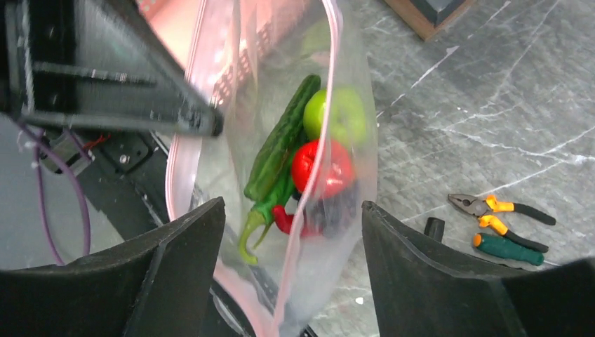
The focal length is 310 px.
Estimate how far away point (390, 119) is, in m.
0.44
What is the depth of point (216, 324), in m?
0.40
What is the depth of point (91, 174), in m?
0.44
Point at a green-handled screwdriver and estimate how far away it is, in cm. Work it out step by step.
Position in the image: (497, 246)
Opposite edges: (473, 239), (544, 259)
Size in the image = √((544 - 473)² + (259 - 239)²) = 74 px
Actual size ≈ 8.8 cm
Depth = focal length × actual size / size in the image = 310 × 8.8 / 74 = 36.9 cm
